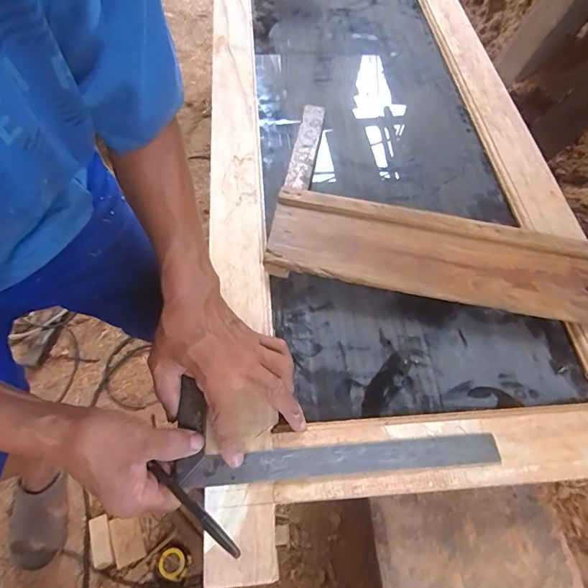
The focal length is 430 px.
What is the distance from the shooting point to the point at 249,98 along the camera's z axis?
66.1 centimetres

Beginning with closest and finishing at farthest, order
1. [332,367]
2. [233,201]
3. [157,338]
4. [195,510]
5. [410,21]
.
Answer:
1. [195,510]
2. [157,338]
3. [332,367]
4. [233,201]
5. [410,21]

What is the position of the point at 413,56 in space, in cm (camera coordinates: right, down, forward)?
(21.3, -42.3, 75.7)

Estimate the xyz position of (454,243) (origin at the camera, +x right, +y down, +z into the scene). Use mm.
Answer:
(198, -62, 524)

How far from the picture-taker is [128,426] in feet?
1.17

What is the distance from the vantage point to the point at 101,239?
589 millimetres

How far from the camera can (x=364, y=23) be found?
81.0cm

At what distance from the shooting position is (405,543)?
15.63 inches

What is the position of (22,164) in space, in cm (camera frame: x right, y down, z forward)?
(-19.5, -9.3, 30.6)

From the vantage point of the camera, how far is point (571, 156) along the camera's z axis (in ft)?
3.28

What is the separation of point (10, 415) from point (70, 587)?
78.2 centimetres

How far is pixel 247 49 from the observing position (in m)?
0.72

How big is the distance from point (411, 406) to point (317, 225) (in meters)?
0.24

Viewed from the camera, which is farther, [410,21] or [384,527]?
[410,21]

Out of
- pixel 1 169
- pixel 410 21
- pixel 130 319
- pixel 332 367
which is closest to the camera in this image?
pixel 1 169

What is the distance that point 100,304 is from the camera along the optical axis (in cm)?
65.8

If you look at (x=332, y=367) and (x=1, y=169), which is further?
(x=332, y=367)

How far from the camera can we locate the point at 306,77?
0.72m

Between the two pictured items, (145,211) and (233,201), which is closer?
(145,211)

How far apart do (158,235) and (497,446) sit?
39.2 cm

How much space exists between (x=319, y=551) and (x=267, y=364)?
0.69m

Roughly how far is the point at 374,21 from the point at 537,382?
2.343ft

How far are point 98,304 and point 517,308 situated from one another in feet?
1.91
